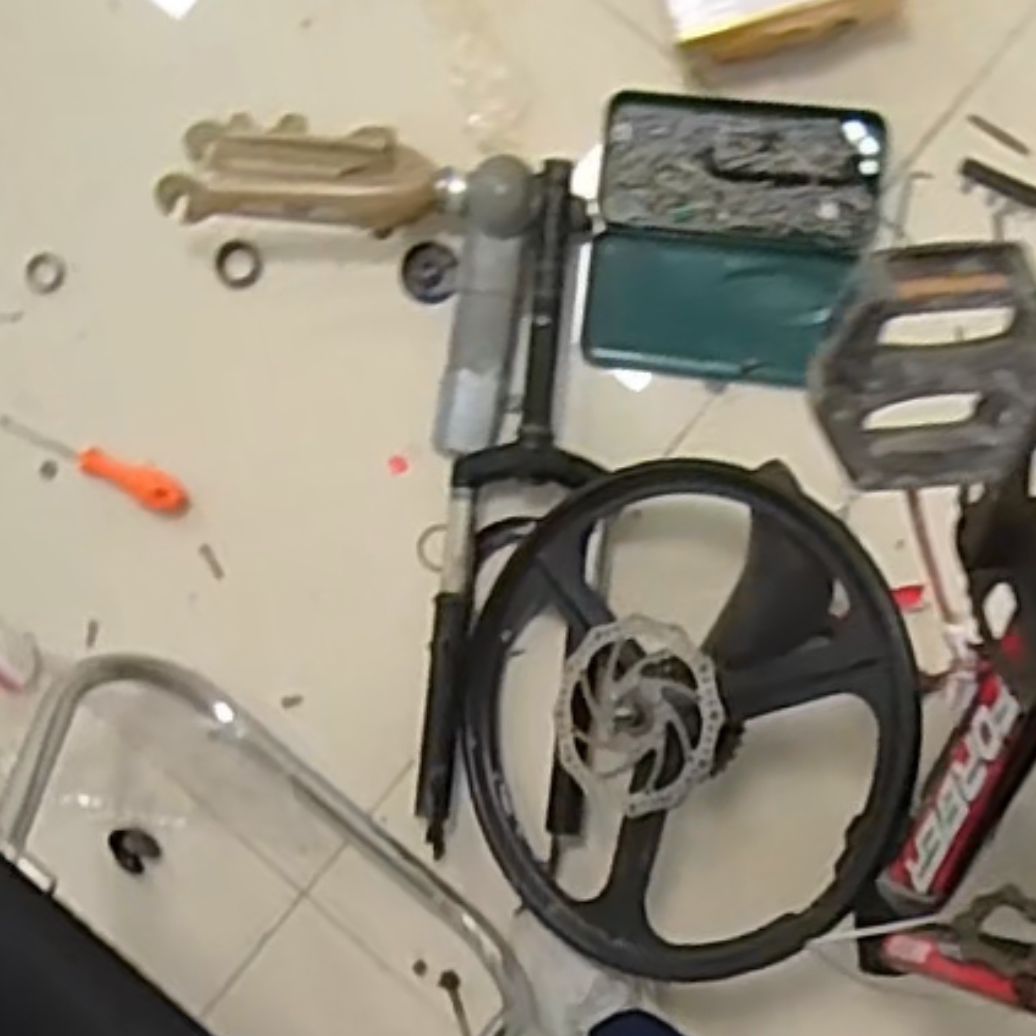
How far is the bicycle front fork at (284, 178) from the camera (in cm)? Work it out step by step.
Edges: (159, 178), (451, 198)
True size ≈ 25.9 cm
Size in the image = √((451 - 159)² + (198 - 178)²) = 293 px
Focal length ≈ 1410 px
Depth = focal length · true size / size in the image = 1410 · 25.9 / 293 = 124.6 cm
